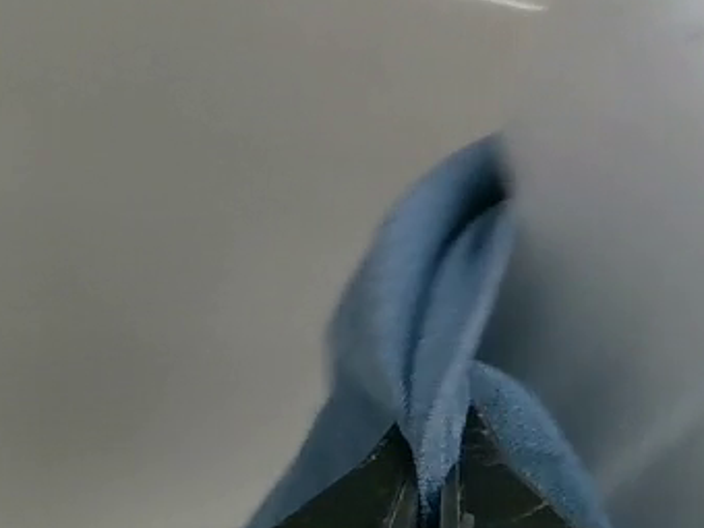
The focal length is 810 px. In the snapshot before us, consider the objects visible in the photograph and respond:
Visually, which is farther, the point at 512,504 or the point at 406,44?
the point at 406,44

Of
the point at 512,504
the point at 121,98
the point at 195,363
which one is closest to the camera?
the point at 512,504

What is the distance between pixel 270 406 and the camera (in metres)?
0.711

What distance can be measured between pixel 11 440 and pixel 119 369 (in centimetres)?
9.4

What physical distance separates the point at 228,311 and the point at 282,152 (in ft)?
0.449

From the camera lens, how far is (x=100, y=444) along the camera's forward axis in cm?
66.2

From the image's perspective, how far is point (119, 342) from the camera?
60.4 centimetres

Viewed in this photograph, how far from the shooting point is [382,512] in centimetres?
8.9

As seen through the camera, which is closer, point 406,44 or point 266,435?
point 406,44

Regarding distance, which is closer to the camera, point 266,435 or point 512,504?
point 512,504

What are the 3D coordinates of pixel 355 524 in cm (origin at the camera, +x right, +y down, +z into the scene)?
(0.0, 2.8, 8.6)

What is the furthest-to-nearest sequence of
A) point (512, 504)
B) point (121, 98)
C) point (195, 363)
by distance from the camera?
point (195, 363) > point (121, 98) > point (512, 504)

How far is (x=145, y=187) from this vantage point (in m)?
0.535

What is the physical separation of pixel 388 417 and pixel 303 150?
0.444 metres

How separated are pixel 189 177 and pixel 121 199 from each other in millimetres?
44

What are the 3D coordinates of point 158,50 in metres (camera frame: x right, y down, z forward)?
(-0.107, -0.120, 0.488)

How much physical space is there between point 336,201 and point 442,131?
9.2 cm

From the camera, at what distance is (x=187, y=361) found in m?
0.641

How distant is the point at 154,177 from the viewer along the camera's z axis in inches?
20.99

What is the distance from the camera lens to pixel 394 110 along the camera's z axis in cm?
56.9

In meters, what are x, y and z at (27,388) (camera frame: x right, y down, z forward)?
(-0.225, 0.088, 0.599)

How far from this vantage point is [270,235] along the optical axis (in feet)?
1.945

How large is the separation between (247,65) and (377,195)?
0.143m
